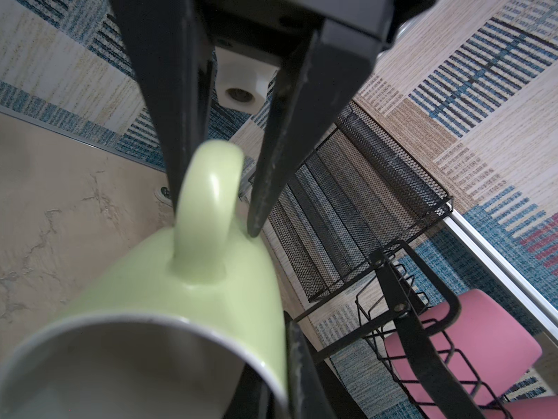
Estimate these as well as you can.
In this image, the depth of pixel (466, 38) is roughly 53.4cm.
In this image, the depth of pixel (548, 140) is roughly 43.9cm.
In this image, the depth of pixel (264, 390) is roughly 6.7cm.
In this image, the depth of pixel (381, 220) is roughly 57.1cm.
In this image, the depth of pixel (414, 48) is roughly 59.2cm.
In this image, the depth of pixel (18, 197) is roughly 25.5cm.
